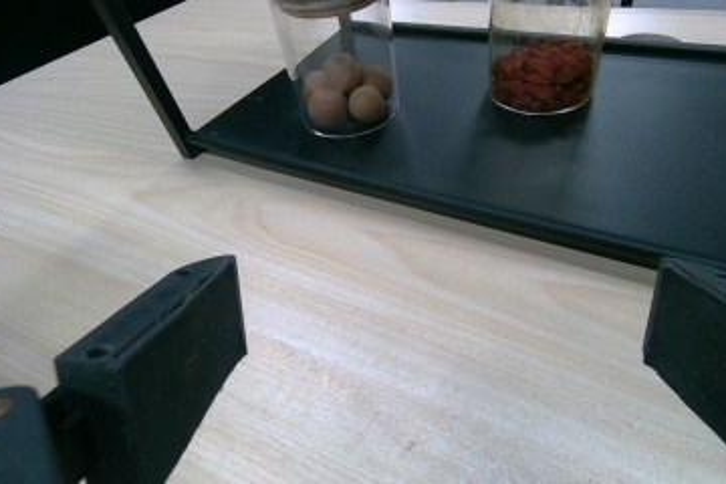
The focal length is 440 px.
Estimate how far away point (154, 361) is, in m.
0.06
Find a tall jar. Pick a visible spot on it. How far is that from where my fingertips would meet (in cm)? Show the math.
Where the fingertips would meet: at (437, 267), depth: about 11.2 cm
Tall jar: at (333, 33), depth: about 22.2 cm
Ahead = object depth - fingertip depth = 22.2 - 11.2 = 11.0 cm
Right of the fingertips: about -4.4 cm
Down from the fingertips: about -11.3 cm
Total distance = sqrt(ahead^2 + right^2 + down^2) = sqrt(11.0^2 + (-4.4)^2 + (-11.3)^2) = 16.4 cm
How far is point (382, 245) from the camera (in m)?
0.21
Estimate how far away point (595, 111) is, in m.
0.26
